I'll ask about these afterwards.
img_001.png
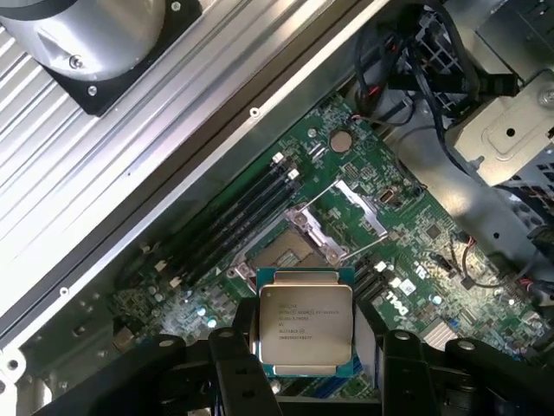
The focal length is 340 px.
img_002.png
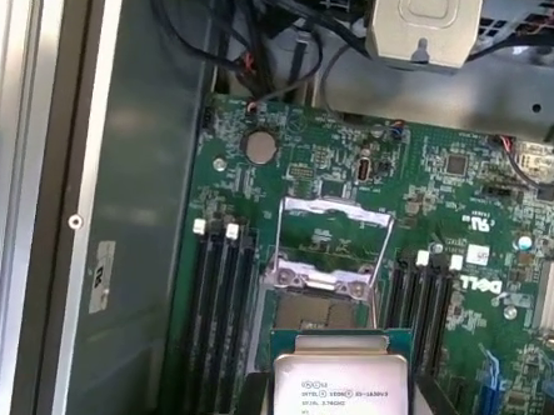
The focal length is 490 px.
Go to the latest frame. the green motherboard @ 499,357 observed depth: 0.295m
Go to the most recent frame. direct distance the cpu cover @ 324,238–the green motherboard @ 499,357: 0.134m
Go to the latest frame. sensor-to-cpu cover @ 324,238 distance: 0.308m
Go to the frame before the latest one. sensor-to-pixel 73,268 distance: 0.175m
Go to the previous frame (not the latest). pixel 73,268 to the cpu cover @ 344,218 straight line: 0.226m
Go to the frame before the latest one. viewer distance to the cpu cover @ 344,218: 0.322m
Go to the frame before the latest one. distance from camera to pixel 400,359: 0.089m
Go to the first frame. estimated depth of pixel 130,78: 0.341m
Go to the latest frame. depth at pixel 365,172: 0.294m
